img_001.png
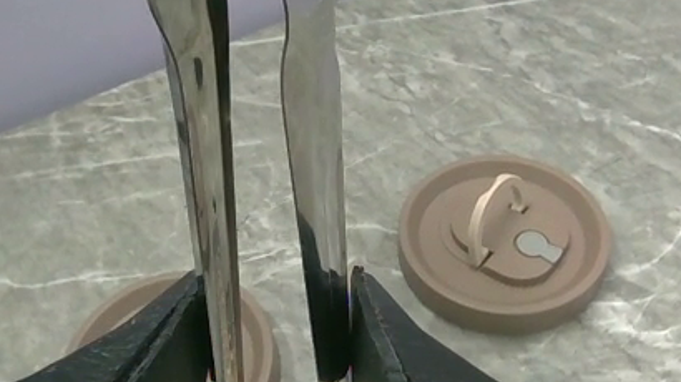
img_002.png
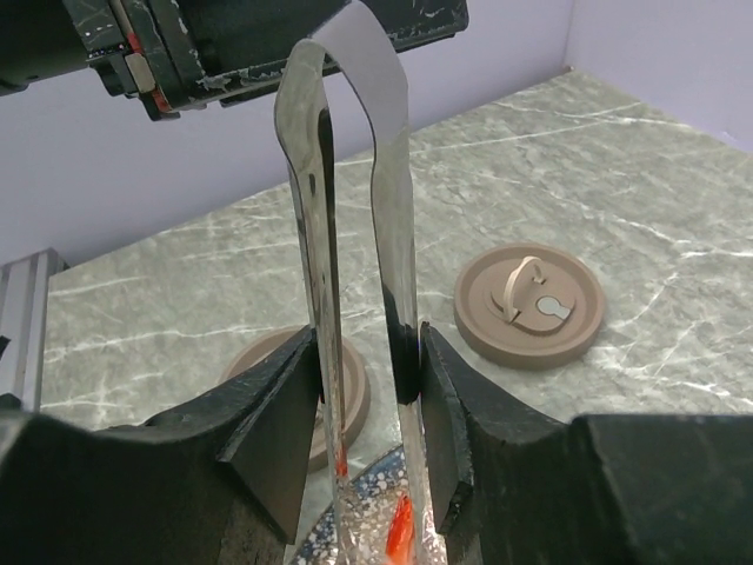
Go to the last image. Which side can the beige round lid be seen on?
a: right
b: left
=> a
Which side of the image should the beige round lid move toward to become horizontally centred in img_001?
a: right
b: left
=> b
